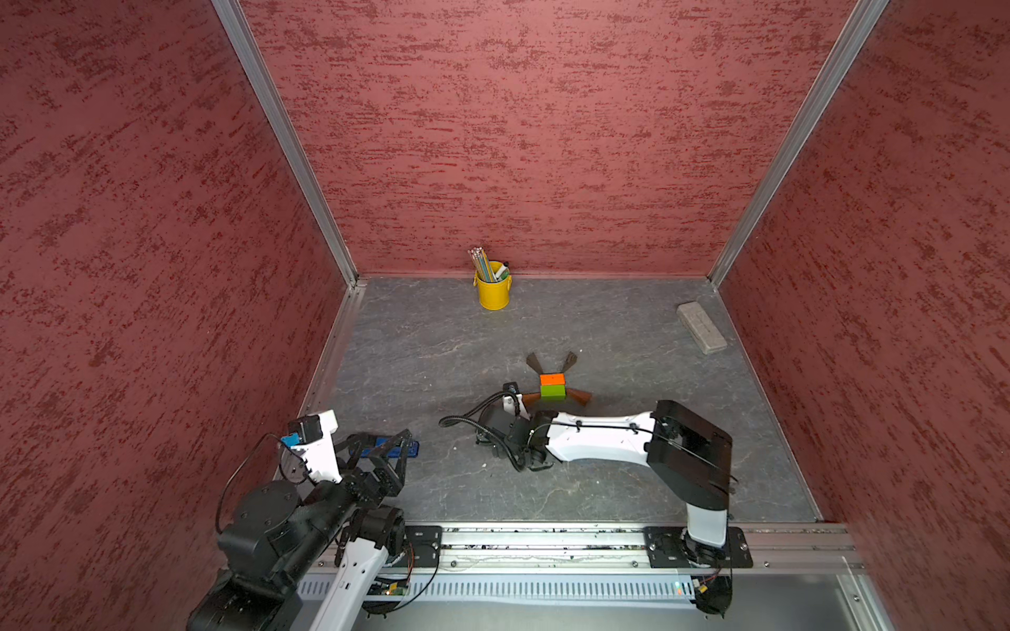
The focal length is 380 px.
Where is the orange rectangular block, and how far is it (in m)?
(546, 379), 0.970 m
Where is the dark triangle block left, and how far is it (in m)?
(532, 359), 1.013 m
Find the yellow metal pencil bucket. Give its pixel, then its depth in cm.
(494, 296), 111.9 cm
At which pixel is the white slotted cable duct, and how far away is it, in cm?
(674, 586), 71.8 cm
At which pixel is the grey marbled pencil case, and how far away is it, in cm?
(697, 322), 108.6 cm
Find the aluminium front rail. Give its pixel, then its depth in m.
(465, 548), 0.765 m
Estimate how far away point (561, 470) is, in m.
0.854
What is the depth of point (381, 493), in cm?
50.1
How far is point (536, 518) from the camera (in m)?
0.793
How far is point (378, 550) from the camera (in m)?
0.631
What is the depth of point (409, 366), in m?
1.023
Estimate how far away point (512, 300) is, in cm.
117.3
